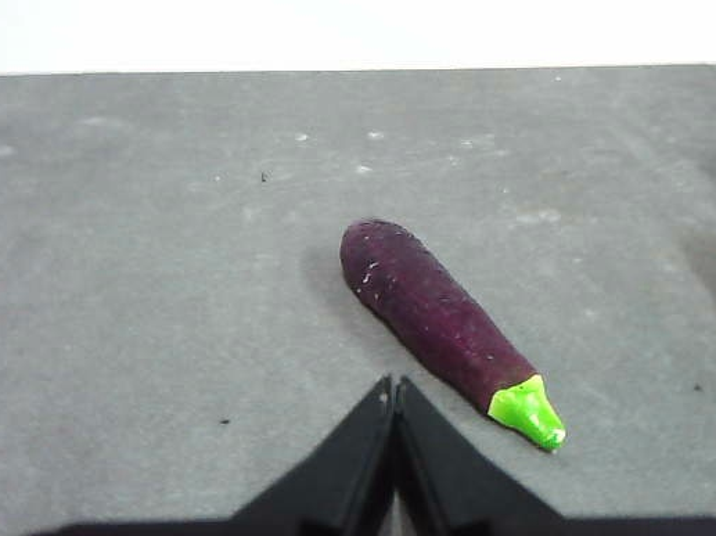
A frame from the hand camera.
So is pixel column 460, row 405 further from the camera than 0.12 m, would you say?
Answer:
yes
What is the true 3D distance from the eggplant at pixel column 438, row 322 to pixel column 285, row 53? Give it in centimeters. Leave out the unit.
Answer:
48.6
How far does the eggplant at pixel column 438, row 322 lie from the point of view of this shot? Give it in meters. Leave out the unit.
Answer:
0.283
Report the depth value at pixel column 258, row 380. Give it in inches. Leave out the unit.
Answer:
11.4
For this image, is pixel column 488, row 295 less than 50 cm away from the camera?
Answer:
yes
